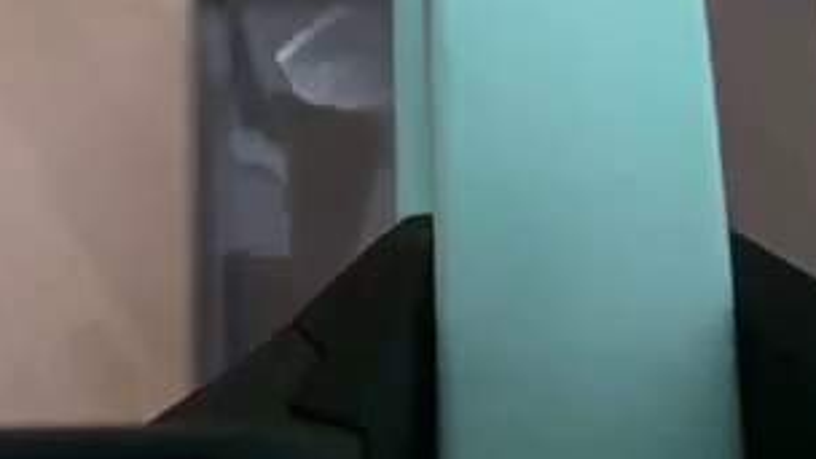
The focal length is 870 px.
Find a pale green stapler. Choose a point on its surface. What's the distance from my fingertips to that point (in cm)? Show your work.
Where the fingertips would meet: pixel (552, 249), depth ≈ 10.9 cm
Pale green stapler: pixel (559, 14), depth ≈ 8.4 cm
Ahead = object depth - fingertip depth = 8.4 - 10.9 = -2.5 cm
Right of the fingertips ≈ -0.2 cm
Down from the fingertips ≈ -2.7 cm
Total distance = √(ahead² + right² + down²) = √((-2.5)² + (-0.2)² + (-2.7)²) = 3.7 cm
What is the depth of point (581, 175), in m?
0.080
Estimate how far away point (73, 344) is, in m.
0.210
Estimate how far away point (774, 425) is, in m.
0.075
